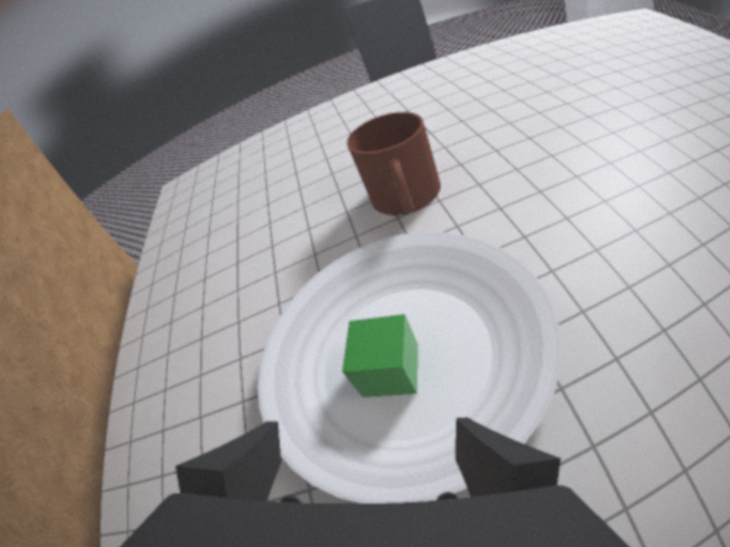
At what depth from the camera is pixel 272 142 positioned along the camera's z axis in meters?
0.67

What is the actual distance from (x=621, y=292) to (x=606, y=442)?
0.12 m

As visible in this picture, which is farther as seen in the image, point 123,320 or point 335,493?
point 123,320

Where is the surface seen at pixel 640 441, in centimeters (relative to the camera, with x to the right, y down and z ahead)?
(17.5, 10.5, 20.2)

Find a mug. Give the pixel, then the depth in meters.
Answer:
(403, 155), 0.371 meters

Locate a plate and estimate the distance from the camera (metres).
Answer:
(460, 365), 0.283 metres

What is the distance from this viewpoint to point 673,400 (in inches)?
8.21

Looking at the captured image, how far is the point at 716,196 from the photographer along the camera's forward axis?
295mm

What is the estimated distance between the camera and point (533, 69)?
567mm

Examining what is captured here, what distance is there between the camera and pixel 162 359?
399mm

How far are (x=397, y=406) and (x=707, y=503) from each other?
22.5 cm

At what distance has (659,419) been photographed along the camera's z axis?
20.5 centimetres

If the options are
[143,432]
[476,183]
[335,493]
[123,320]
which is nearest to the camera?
[335,493]

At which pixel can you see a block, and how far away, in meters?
(381, 356), 0.261 meters

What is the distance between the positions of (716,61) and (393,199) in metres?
0.64

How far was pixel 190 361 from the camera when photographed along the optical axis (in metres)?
0.38

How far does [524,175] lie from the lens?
0.40 metres

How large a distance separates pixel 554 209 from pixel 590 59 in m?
0.40

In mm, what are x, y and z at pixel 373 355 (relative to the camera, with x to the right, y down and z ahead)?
(5, 53, 264)
